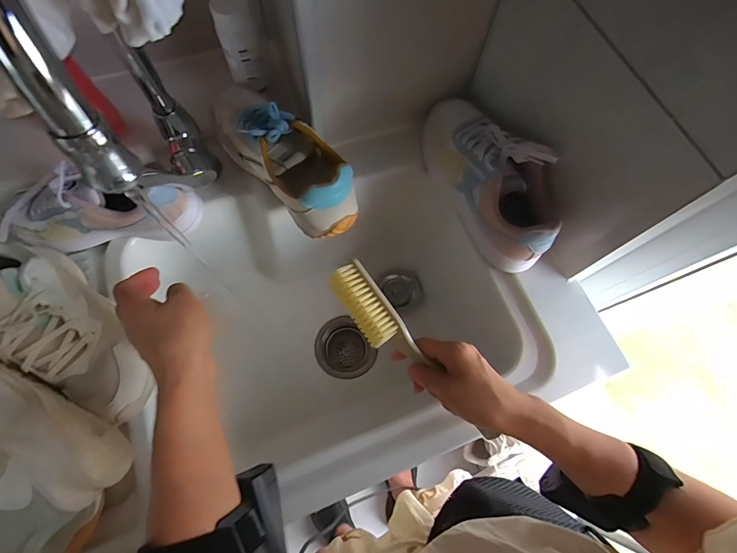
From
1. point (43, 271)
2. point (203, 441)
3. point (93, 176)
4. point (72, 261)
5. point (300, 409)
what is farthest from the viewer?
point (300, 409)

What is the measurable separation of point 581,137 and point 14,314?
591 mm

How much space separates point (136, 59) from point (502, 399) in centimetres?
46.2

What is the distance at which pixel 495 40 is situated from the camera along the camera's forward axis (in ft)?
1.47

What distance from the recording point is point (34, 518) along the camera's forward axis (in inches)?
11.39

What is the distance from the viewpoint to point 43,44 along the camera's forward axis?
16.8cm

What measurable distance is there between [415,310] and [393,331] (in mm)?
339

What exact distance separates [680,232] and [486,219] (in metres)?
0.29

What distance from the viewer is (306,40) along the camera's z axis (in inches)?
14.56

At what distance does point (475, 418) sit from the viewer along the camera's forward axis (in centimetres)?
33.6

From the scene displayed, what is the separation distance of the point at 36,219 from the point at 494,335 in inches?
22.60

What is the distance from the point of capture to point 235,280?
61.7 centimetres

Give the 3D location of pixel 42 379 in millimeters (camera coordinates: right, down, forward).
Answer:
(-325, 103, 379)

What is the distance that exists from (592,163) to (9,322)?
1.959ft

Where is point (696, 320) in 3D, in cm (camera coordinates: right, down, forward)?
(73.4, 9.8, 85.4)

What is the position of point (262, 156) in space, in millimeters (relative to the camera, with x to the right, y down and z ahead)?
(-117, -132, 420)

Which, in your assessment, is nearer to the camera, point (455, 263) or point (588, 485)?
point (588, 485)

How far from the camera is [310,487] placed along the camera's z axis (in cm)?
44.4

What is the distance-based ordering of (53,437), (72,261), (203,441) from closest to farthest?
(203,441)
(53,437)
(72,261)

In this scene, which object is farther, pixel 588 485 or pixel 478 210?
pixel 478 210

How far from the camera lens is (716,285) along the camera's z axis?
0.74m

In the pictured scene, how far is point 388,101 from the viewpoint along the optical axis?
561 millimetres

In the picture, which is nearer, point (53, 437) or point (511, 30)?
point (53, 437)
